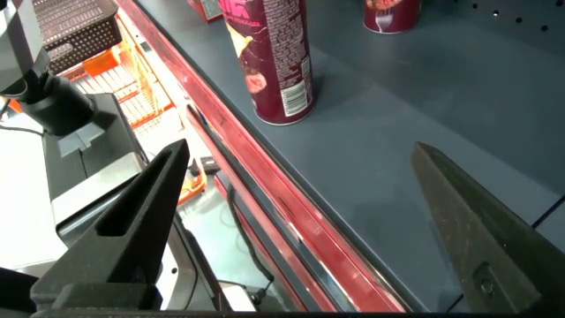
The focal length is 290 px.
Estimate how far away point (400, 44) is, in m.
0.341
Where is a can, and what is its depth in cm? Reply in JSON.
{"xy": [266, 22], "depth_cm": 22.1}
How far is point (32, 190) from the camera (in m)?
0.470
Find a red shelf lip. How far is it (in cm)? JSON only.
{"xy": [362, 285], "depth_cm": 21.4}
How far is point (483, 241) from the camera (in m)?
0.079
